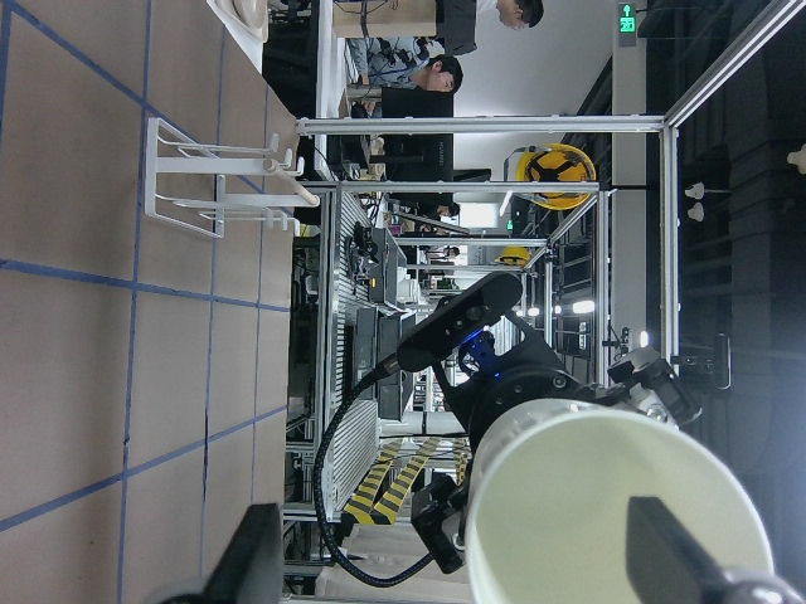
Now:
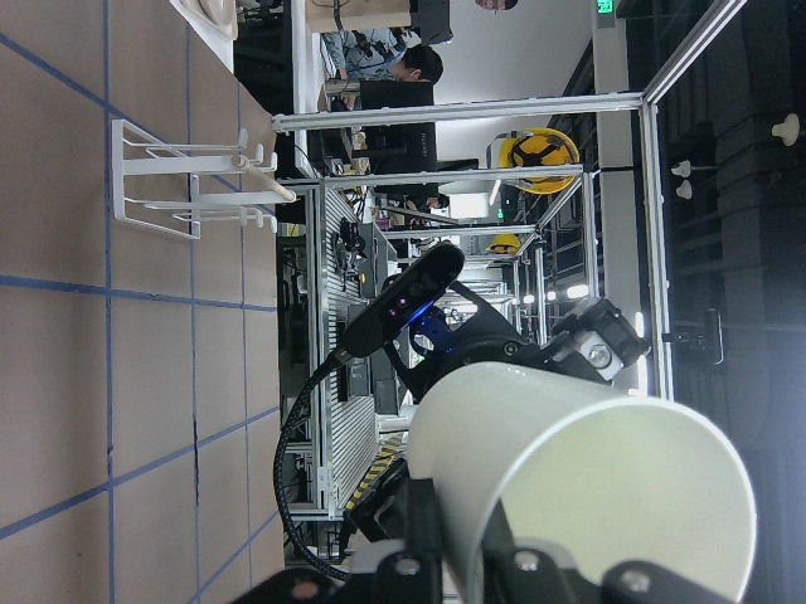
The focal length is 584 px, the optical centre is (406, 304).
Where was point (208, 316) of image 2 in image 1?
[225, 313]
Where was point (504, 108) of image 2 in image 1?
[525, 124]
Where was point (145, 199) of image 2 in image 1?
[174, 196]
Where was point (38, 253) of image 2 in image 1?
[72, 245]
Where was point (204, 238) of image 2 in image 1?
[227, 237]
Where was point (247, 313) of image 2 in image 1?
[261, 313]
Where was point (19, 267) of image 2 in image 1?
[54, 258]
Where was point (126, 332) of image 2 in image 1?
[149, 326]
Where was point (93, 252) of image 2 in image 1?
[123, 246]
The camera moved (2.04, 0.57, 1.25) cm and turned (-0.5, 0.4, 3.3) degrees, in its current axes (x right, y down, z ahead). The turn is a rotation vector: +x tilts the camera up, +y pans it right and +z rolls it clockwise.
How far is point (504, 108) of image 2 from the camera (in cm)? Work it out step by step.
Match in image 1: (525, 124)
Lens distortion: small
Without the rotation = (525, 124) rotated by (0.5, -0.4, -3.3) degrees = (510, 112)
Parallax in x = 510 - 504 = 6 px, too small to triangulate
Estimated depth ~ 146.2 cm
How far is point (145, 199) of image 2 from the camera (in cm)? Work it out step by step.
Match in image 1: (174, 196)
Lens distortion: small
Without the rotation = (174, 196) rotated by (0.5, -0.4, -3.3) degrees = (163, 204)
Parallax in x = 163 - 145 = 18 px
Pixels from centre = 163 - 406 = -243 px
Depth = (focal length * move right - pixels from centre * move ahead) / parallax = (584 * 2.04 - (-243) * 1.25) / 18 = (1191.36 - (-303.75)) / 18 = 1495.11 / 18 = 83.1 cm
